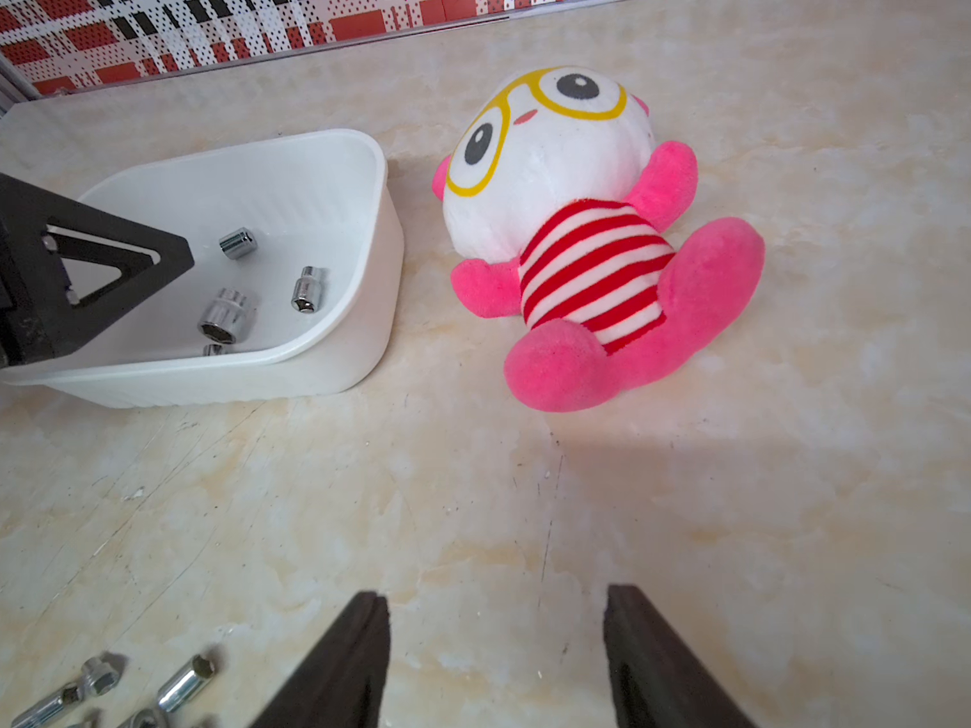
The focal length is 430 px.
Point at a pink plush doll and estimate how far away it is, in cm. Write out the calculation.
Position in the image: (561, 193)
Endpoints: (478, 115), (678, 367)
Apparent size = sqrt((678 - 478)**2 + (367 - 115)**2) = 322 px
Physical size ~ 16.5 cm
Distance = focal length * physical size / apparent size = 430 * 16.5 / 322 = 22.0 cm
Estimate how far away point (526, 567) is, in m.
0.21
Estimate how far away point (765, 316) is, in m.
0.24
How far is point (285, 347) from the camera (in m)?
0.21
